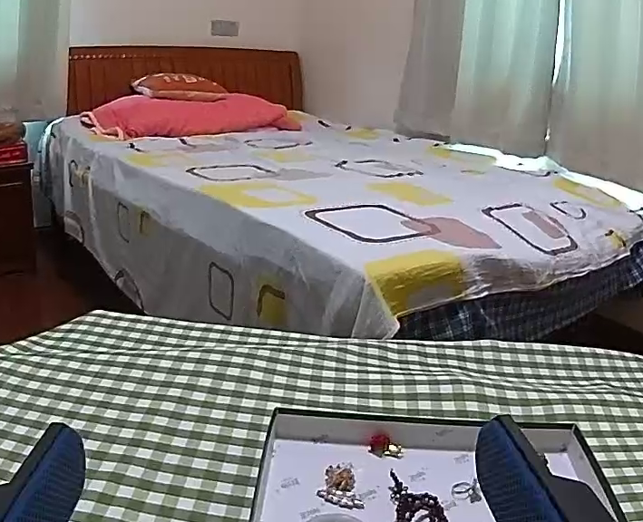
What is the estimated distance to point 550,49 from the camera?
1.937 metres

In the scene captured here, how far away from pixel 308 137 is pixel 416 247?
57.76 inches

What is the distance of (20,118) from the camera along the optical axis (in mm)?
2191

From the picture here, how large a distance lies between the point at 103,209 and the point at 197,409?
1277mm

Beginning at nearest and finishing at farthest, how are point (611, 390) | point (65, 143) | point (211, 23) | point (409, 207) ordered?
1. point (611, 390)
2. point (409, 207)
3. point (65, 143)
4. point (211, 23)

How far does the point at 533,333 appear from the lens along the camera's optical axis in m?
1.252

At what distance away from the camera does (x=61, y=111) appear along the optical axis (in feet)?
7.462

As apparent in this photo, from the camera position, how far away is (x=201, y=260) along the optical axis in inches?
47.61

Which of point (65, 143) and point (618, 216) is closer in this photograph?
point (618, 216)

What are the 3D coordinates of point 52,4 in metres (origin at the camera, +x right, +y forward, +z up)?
(-1.186, 2.100, 1.169)

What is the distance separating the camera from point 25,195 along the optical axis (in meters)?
2.051

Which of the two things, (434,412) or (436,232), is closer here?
(434,412)

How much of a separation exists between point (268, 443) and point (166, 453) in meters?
0.107

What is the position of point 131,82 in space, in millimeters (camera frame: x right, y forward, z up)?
(-920, 2533, 886)

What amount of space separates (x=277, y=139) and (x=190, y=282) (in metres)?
1.109

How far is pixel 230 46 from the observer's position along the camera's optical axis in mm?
2908

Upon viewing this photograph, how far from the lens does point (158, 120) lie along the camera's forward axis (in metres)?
2.197

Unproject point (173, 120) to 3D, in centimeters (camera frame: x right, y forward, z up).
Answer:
(-61.2, 222.8, 59.6)

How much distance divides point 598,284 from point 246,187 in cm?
98.5

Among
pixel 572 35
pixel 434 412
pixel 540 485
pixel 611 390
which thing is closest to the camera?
pixel 540 485

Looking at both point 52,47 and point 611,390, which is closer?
point 611,390

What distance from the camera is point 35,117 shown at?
87.62 inches

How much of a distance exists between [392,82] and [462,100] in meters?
0.561
